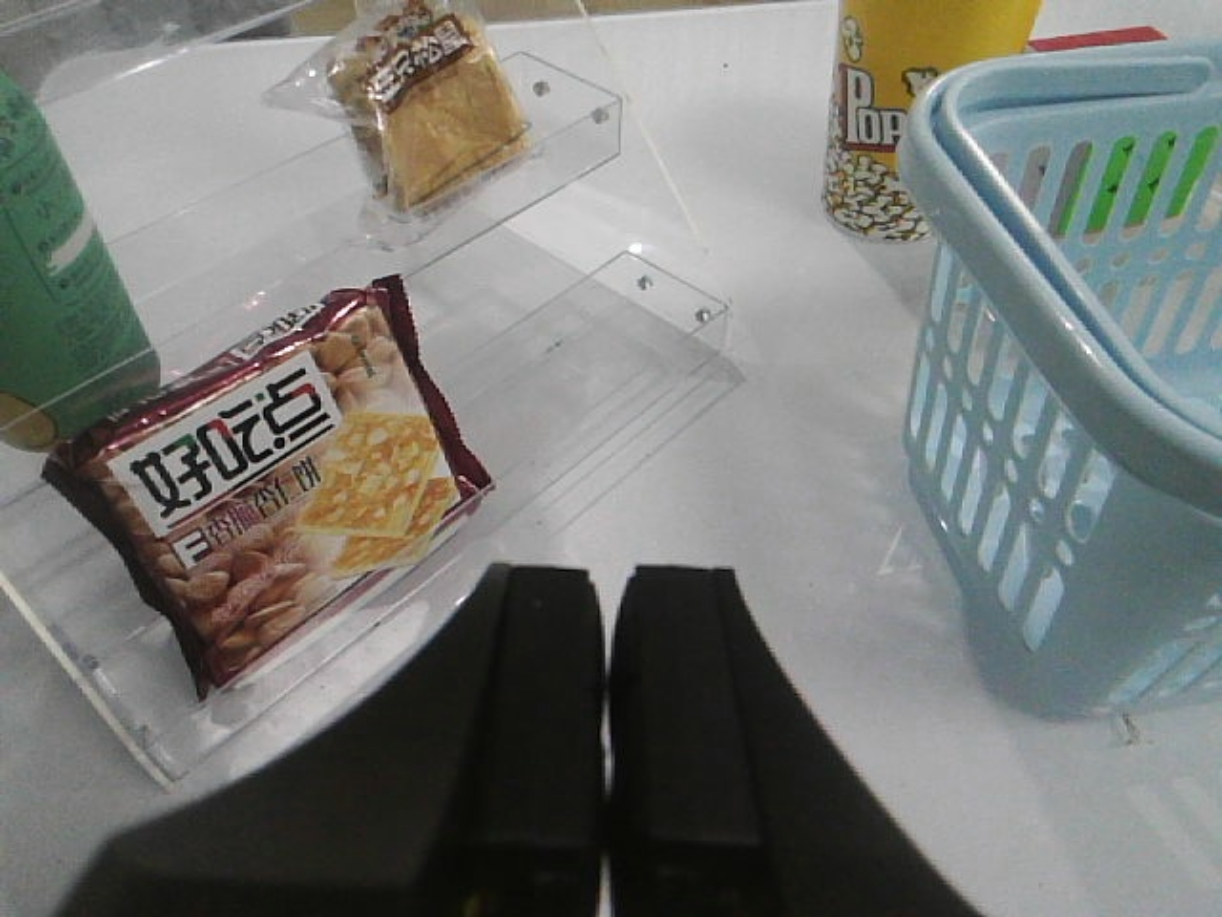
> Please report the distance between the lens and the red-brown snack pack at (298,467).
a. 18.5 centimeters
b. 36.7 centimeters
b.
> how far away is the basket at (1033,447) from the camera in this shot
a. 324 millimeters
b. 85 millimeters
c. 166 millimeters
a.
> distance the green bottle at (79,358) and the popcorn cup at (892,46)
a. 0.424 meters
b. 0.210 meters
a.
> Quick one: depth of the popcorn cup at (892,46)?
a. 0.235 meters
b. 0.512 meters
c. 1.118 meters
b.
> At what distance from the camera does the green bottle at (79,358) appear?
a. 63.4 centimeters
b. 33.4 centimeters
b.
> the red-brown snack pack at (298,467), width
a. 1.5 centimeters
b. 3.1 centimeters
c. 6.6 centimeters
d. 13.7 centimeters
d.
